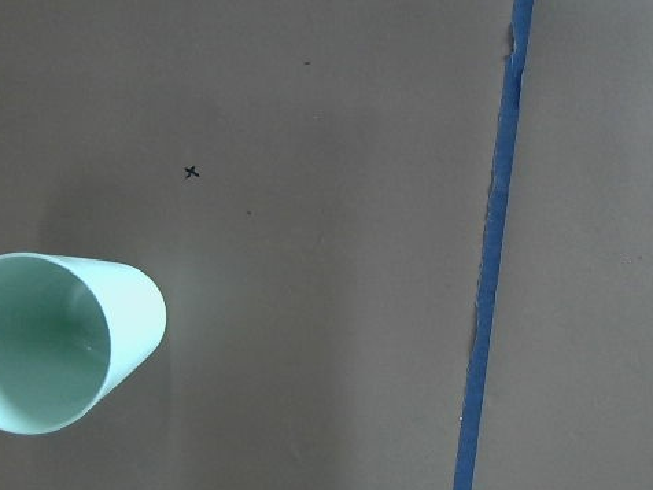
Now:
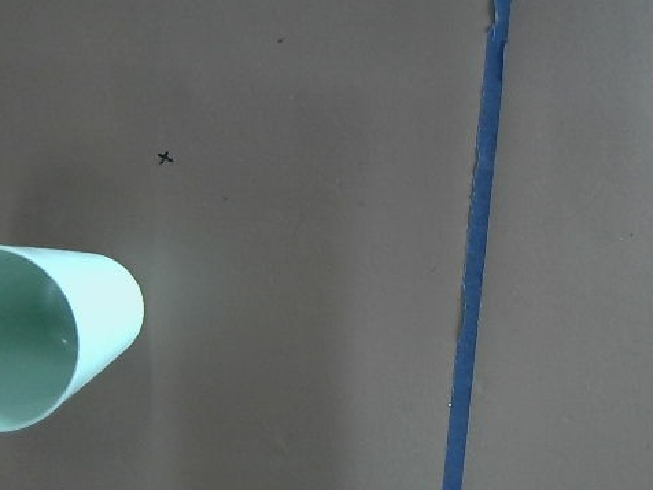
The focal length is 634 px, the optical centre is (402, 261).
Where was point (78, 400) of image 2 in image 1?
[101, 405]
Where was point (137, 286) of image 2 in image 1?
[160, 295]
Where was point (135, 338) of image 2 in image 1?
[157, 346]
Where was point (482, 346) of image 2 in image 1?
[493, 362]
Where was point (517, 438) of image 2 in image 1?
[526, 452]
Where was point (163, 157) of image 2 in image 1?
[190, 171]
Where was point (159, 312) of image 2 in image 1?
[181, 321]
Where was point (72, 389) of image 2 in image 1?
[102, 393]
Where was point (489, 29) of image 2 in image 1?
[507, 57]
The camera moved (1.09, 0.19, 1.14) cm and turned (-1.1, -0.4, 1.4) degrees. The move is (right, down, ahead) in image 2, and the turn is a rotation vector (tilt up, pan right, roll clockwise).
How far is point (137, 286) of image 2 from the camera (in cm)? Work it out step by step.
Match in image 1: (160, 295)
Lens distortion: small
Corrected for the turn = (160, 295) rotated by (1.1, 0.4, -1.4) degrees = (166, 289)
Disparity in x = 166 − 137 = 29 px
Pixels from centre = 166 − 402 = -236 px
Depth = (focal length × move right − pixels from centre × move ahead) ÷ disparity = (634 × 1.09 − (-236) × 1.14) ÷ 29 = (691.06 − (-269.04)) ÷ 29 = 960.1 ÷ 29 = 33.1 cm
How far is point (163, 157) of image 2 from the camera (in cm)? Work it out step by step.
Match in image 1: (190, 171)
Lens distortion: small
Corrected for the turn = (190, 171) rotated by (1.1, 0.4, -1.4) degrees = (192, 164)
Disparity in x = 192 − 163 = 29 px
Pixels from centre = 192 − 402 = -210 px
Depth = (focal length × move right − pixels from centre × move ahead) ÷ disparity = (634 × 1.09 − (-210) × 1.14) ÷ 29 = (691.06 − (-239.4)) ÷ 29 = 930.46 ÷ 29 = 32.1 cm
